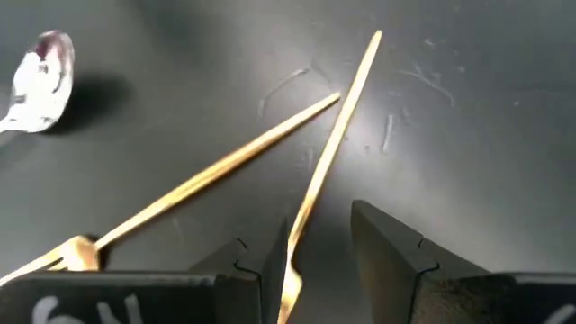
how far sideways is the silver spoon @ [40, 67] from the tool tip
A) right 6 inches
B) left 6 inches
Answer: B) left 6 inches
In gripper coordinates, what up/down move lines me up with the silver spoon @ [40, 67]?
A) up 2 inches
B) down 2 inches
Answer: A) up 2 inches
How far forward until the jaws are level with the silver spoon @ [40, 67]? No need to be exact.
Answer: 3 inches
